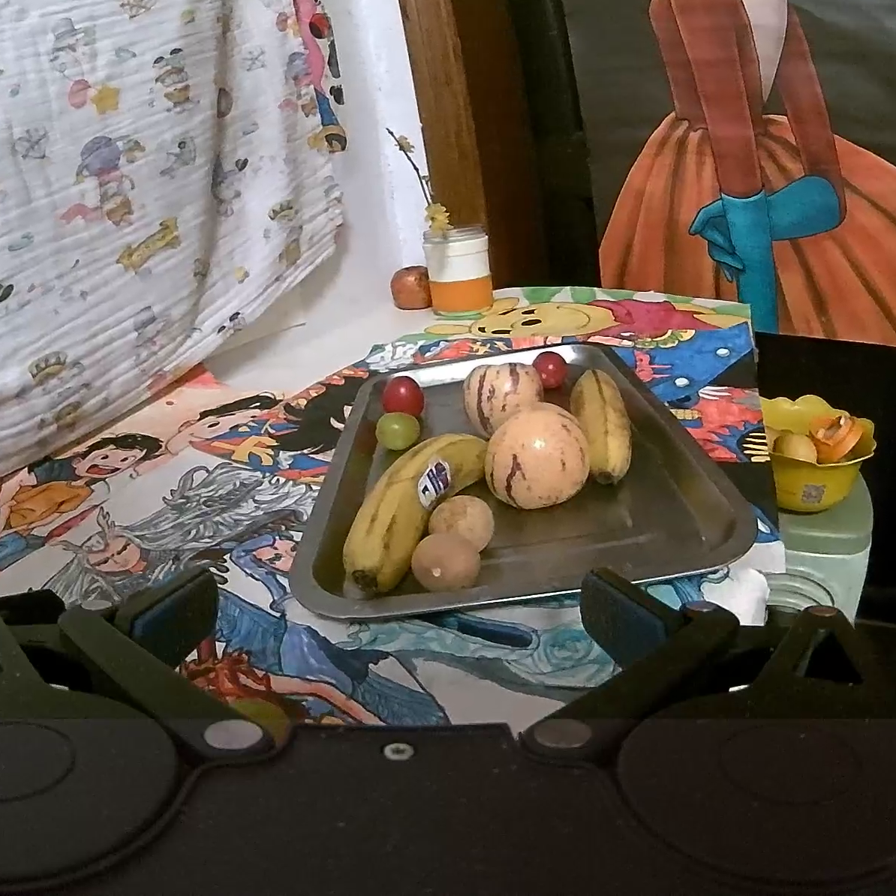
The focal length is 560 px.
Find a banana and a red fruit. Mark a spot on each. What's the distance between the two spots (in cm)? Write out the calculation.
Banana: pixel (440, 467), depth ≈ 27.5 cm
Red fruit: pixel (402, 392), depth ≈ 39.7 cm
Difference in the image plane ≈ 5.0 cm
Depth difference = 39.7 - 27.5 = 12.2 cm
Distance = √(difference in the image plane² + depth difference²) = √(5.0² + 12.2²) = 13.2 cm
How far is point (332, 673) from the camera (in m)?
0.195
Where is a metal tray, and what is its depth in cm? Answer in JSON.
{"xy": [674, 518], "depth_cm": 23.9}
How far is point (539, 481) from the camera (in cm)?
25.4
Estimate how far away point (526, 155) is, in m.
0.813
